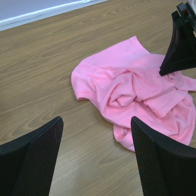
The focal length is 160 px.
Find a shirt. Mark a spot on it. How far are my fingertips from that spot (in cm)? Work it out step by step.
Where the fingertips would meet: pixel (96, 117), depth ≈ 14.9 cm
Shirt: pixel (134, 90), depth ≈ 35.8 cm
Ahead = object depth - fingertip depth = 35.8 - 14.9 = 20.9 cm
Right of the fingertips ≈ 7.7 cm
Down from the fingertips ≈ -3.9 cm
Total distance = √(ahead² + right² + down²) = √(20.9² + 7.7² + (-3.9)²) = 22.6 cm
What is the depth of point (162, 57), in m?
0.381
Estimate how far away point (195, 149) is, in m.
0.075
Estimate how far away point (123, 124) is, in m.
0.339
